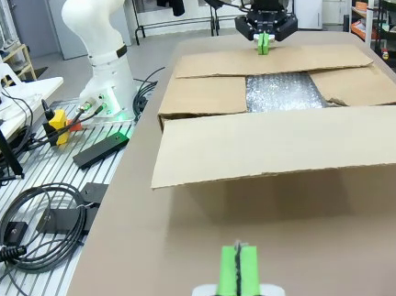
[request] the depth at the surface at (29, 295)? [m]
[reply] 0.507 meters
[request] For this image, determine the depth of the surface at (274, 226). [m]
[reply] 0.388 meters
[request] What distance separates the surface at (137, 44) from the camera? [m]
[reply] 4.206 meters
[request] Is the box seen at (293, 144) nearer than 0.1 meters to the camera or not?
[reply] no
[request] How far away from the viewer does the surface at (72, 0) sit? [m]
[reply] 0.751 meters
[request] How far away does the surface at (7, 2) sit from the point where this was shot? [m]
[reply] 4.213 meters
[request] How far would I have to move to get from the box seen at (293, 144) to the surface at (29, 295) in a straight line? [m]
[reply] 0.524 meters
[request] Camera distance of the surface at (264, 247)? [m]
[reply] 0.364 meters
